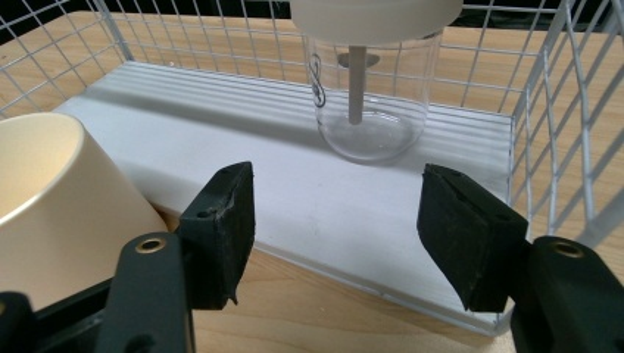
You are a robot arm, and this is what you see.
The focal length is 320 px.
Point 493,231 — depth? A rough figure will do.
7 centimeters
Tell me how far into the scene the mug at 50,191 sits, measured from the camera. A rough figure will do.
12 centimeters
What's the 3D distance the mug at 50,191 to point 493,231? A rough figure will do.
15 centimeters
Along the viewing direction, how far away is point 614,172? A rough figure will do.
20 centimeters
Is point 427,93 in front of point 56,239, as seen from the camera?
No
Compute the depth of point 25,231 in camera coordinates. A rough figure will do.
12 centimeters
